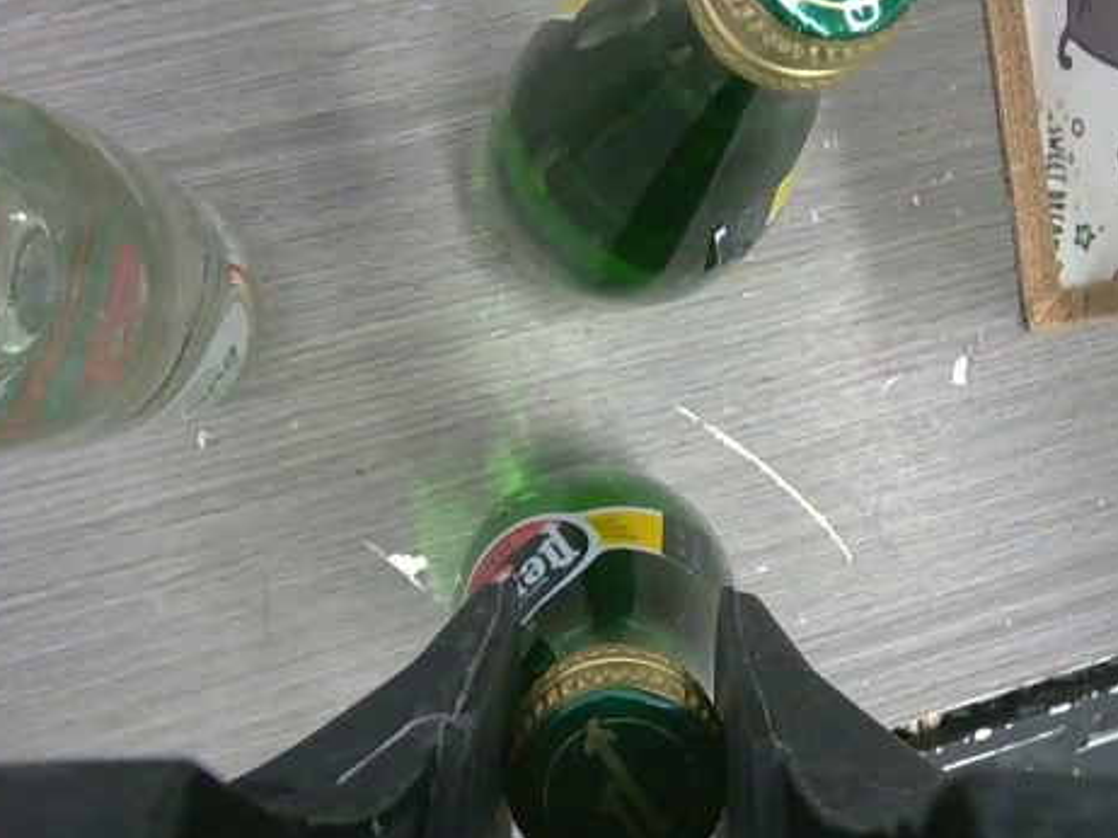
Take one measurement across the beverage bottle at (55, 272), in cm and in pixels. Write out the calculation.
Real size ≈ 5.6 cm
Edge pixels: (55, 115), (55, 444)
Apparent size = 444 − 115 = 329 px
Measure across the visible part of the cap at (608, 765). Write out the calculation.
Real size ≈ 1.8 cm
Edge pixels: (509, 765), (722, 765)
Apparent size = 722 − 509 = 213 px
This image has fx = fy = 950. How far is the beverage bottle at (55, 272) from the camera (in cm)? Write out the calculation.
Depth = focal length × real size ÷ apparent size = 950 × 5.6 ÷ 329 = 16.2 cm
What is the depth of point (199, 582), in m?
0.28
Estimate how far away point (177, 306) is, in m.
0.18
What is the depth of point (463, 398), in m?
0.29
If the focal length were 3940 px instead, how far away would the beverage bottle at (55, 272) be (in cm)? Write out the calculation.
Depth = focal length × real size ÷ apparent size = 3940 × 5.6 ÷ 329 = 67.1 cm
